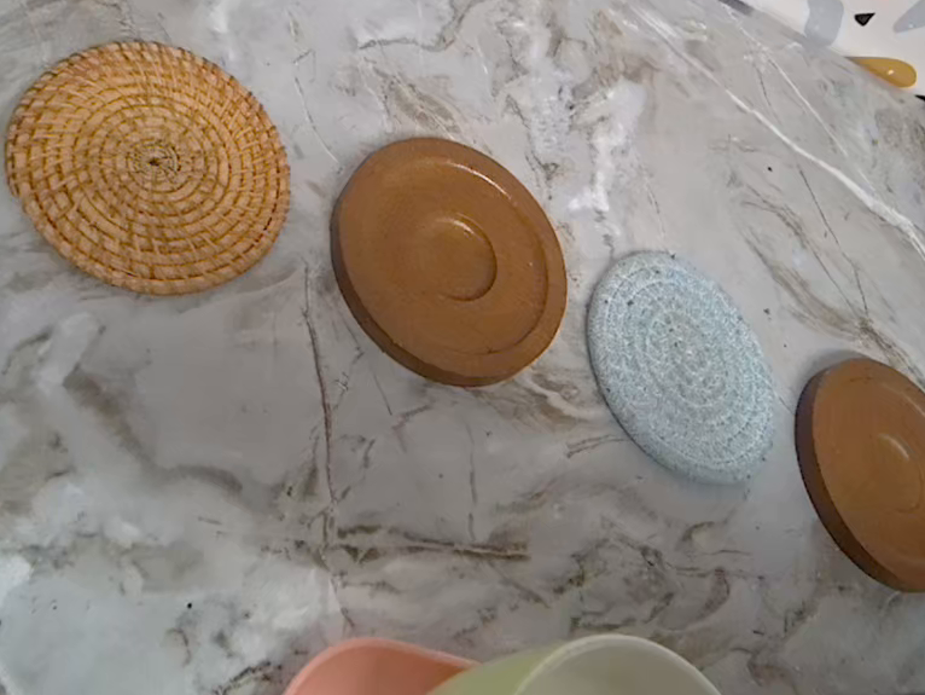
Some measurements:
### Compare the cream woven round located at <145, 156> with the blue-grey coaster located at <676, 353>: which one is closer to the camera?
The cream woven round

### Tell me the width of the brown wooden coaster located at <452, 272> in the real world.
Around 10.7 centimeters

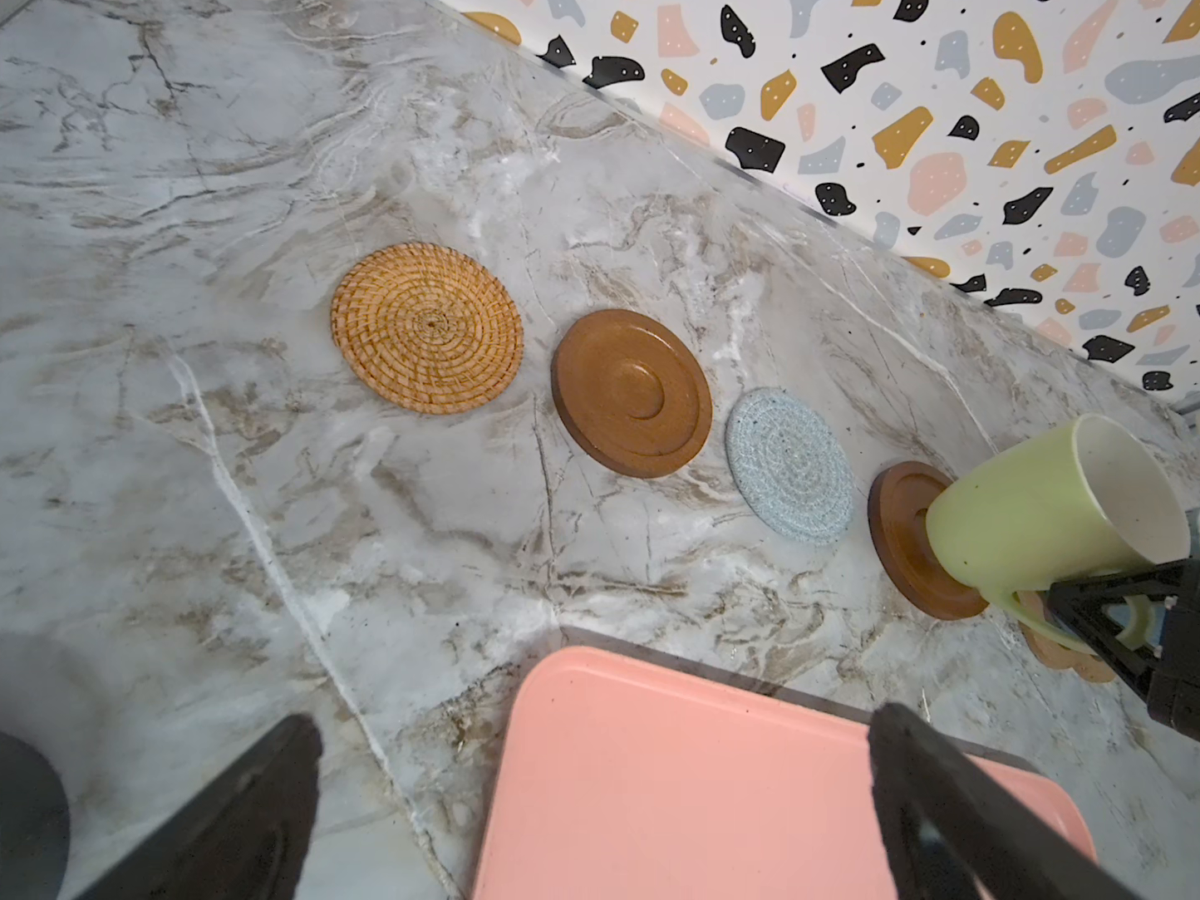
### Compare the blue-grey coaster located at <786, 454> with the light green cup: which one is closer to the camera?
The light green cup

